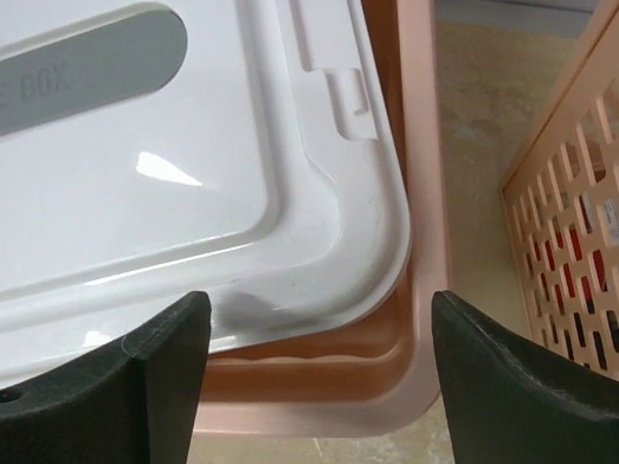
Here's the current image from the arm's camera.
How far is the point at (20, 322) from me, looking through this camera, in metres? Digits only.
0.178
What distance is the point at (349, 8) from the camera at, in metres? Digits only.
0.171
Is it more than 0.3 m from the camera to the point at (313, 387)? Reply YES or NO.
NO
how far is it the point at (20, 322) to the point at (57, 250)
Measure in metres. Digits only.
0.027
